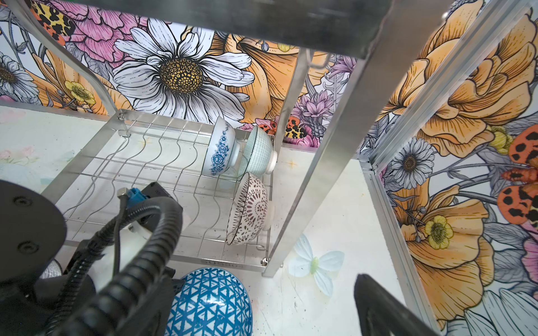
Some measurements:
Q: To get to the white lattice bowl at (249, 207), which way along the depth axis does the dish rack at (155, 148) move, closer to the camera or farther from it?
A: closer
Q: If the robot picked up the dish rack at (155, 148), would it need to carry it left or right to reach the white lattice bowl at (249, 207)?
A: right
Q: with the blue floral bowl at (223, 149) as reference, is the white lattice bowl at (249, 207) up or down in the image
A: down
